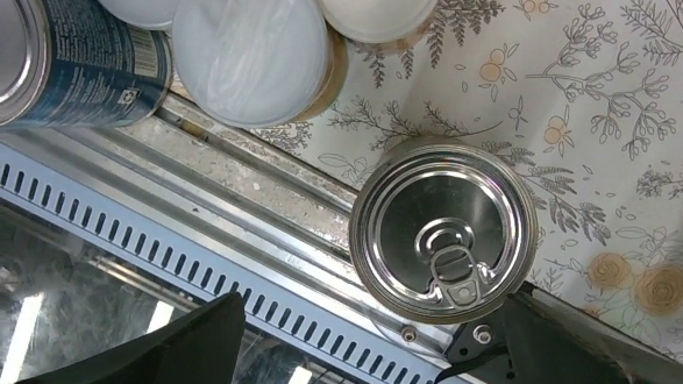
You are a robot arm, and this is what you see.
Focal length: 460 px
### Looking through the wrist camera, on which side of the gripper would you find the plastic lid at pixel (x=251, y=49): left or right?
left

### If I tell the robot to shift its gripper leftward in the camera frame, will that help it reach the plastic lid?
yes

